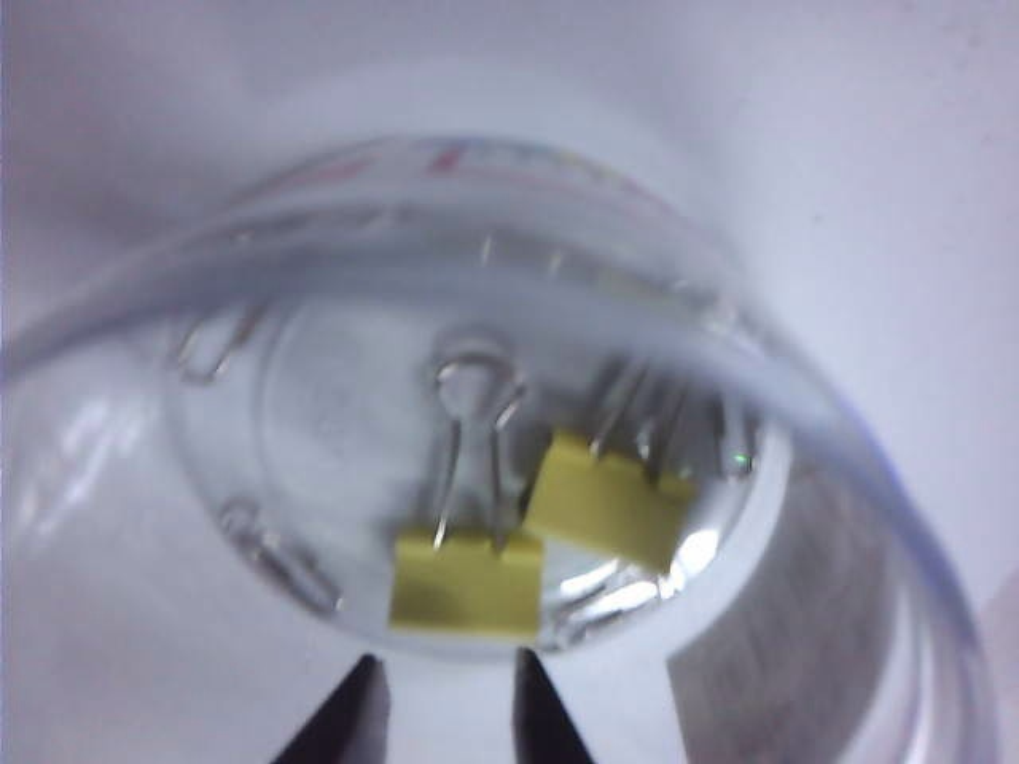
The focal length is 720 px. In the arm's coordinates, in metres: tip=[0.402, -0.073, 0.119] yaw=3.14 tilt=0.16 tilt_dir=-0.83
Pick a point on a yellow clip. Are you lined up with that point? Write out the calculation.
Yellow clip: at (593, 502)
Going straight down, the gripper lands at: (485, 550)
Error right in the picture: about 0.017 m
Error up in the picture: about 0.011 m
Picture right, in the arm's axes = (cos(yaw), sin(yaw)) = (cos(3.14), sin(3.14)) = (-1.000, 0.002)
Picture up, in the arm's axes = (-sin(yaw), cos(yaw)) = (-0.002, -1.000)
Move = error right * picture right + error up * picture up = 0.017 * (-1.000, 0.002) + 0.011 * (-0.002, -1.000) = (-0.017, -0.011) m
Goal = tip + move = (0.402, -0.073) + (-0.017, -0.011) = (0.385, -0.084) m
Distance to move = sqrt((-0.017)^2 + (-0.011)^2) = 0.02025 m
Lined up (within 0.02 m)? 0.02025 >= 0.02, so no
